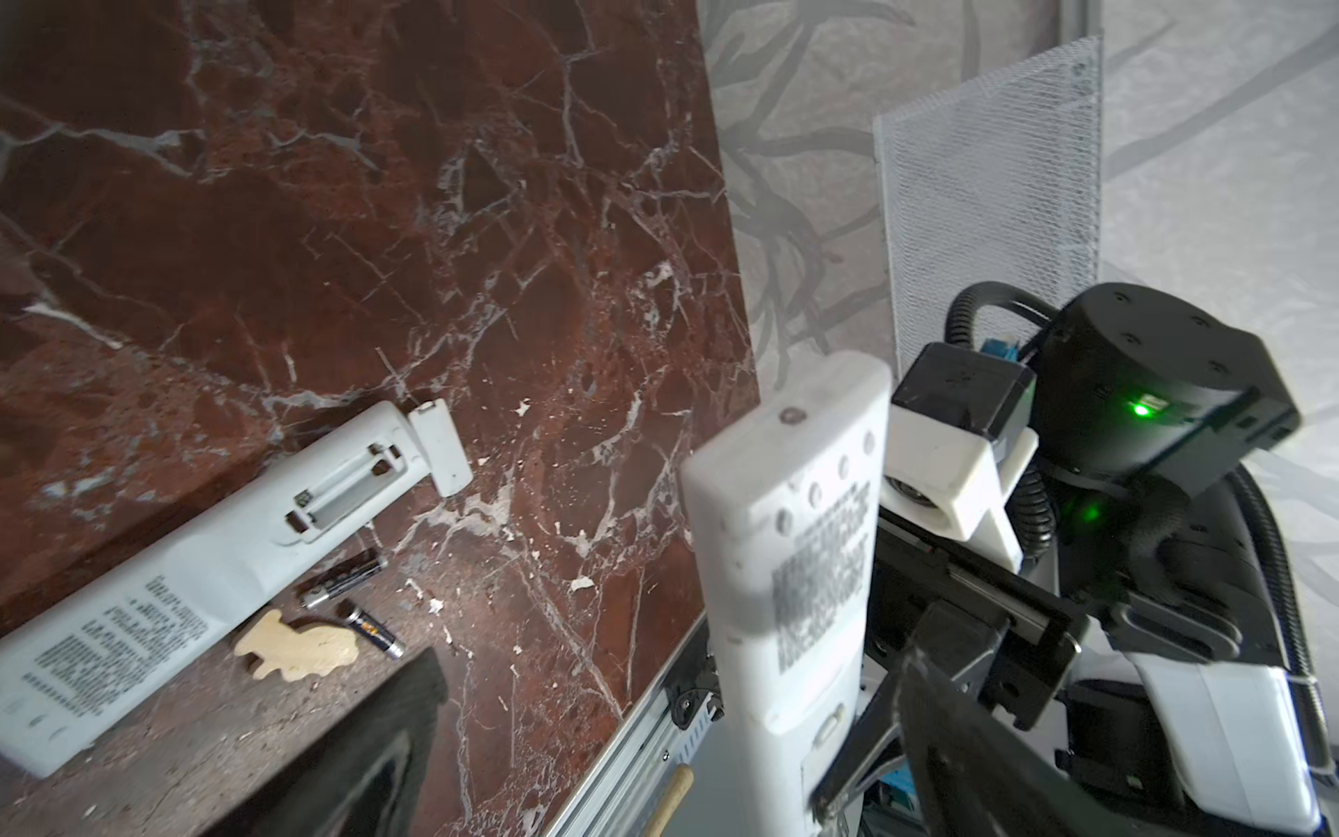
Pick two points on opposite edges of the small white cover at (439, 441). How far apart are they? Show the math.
True size ≈ 6.1 cm
Opposite edges: (423, 403), (460, 490)
Size in the image = √((460 − 423)² + (490 − 403)²) = 95 px
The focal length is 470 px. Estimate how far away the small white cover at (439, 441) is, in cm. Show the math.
Depth = focal length × true size ÷ size in the image = 470 × 6.1 ÷ 95 = 30.2 cm
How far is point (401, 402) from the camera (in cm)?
29.8
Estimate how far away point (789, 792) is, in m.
0.138
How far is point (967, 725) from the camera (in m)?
0.073
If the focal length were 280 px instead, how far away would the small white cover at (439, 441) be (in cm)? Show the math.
Depth = focal length × true size ÷ size in the image = 280 × 6.1 ÷ 95 = 18.0 cm
